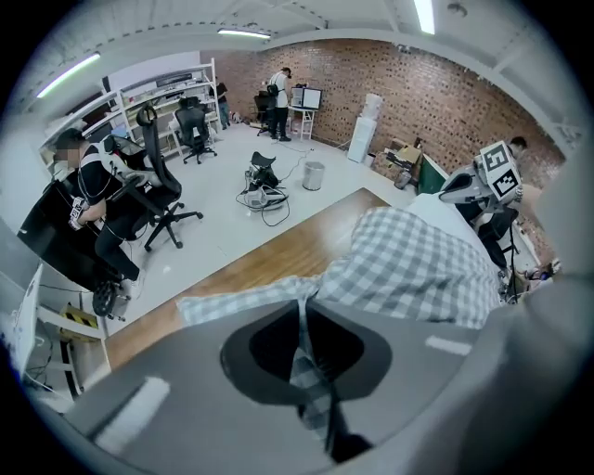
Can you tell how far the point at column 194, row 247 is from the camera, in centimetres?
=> 108 cm
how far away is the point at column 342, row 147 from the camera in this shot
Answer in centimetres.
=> 263 cm
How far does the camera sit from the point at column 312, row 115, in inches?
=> 97 in
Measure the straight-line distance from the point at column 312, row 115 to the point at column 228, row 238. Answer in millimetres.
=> 2996 mm
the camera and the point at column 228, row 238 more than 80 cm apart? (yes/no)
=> yes
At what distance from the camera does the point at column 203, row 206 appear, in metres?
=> 1.36 m
